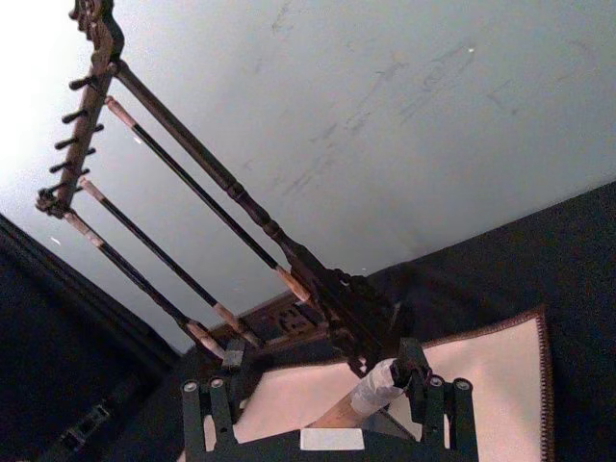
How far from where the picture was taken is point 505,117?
1.028 feet

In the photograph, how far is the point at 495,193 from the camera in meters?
0.360

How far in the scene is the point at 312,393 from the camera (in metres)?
0.399

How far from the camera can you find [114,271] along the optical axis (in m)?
0.945

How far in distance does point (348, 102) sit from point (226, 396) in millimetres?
305

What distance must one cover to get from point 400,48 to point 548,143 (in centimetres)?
14.5

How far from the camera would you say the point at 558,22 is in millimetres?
260

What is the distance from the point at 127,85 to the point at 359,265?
0.348m

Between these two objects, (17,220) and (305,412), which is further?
(17,220)

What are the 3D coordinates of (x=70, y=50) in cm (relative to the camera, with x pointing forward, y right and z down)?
(50.4, -31.6, -24.3)

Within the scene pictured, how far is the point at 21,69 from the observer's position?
1.894 feet

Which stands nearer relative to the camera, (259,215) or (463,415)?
(463,415)

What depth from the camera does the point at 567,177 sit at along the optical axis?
0.321 m

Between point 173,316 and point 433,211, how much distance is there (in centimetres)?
32.9

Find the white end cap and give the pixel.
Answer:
(377,393)

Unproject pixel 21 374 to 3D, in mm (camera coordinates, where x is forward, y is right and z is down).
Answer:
(913, -690, 349)

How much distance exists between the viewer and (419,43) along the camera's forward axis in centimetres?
30.7

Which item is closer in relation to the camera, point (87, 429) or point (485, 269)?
point (485, 269)
